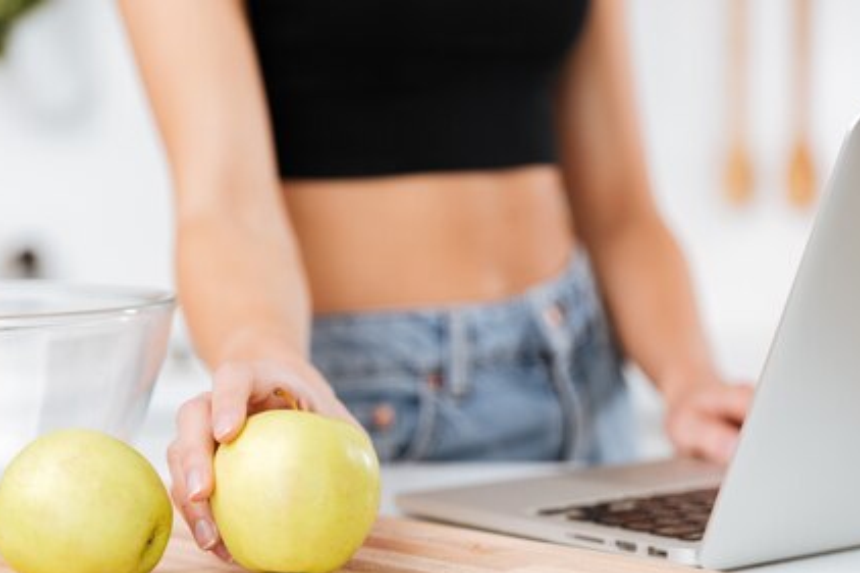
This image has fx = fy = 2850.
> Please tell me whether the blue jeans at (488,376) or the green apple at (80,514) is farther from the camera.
The blue jeans is farther.
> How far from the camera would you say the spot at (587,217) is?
I'd estimate 222.1 centimeters.
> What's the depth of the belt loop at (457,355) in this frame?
200.8 centimeters from the camera.
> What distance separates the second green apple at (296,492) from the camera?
Close to 137.6 centimeters.
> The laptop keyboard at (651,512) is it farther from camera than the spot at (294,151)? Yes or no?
no
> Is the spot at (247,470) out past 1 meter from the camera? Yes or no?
yes
